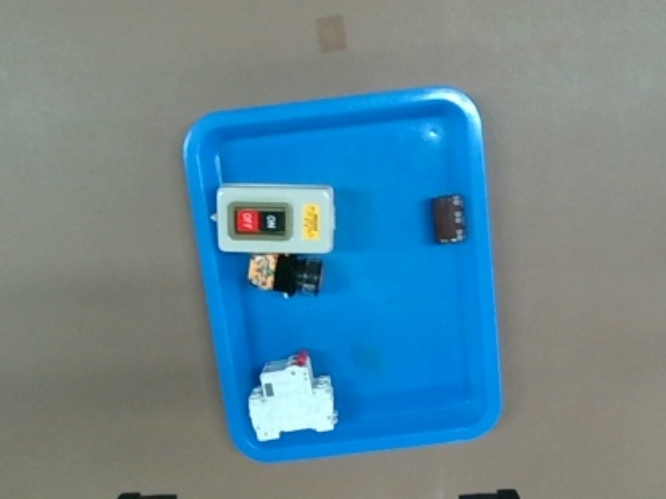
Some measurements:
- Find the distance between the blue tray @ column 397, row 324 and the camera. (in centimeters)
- About 61 cm.
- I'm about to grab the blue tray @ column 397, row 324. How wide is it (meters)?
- About 0.26 m.
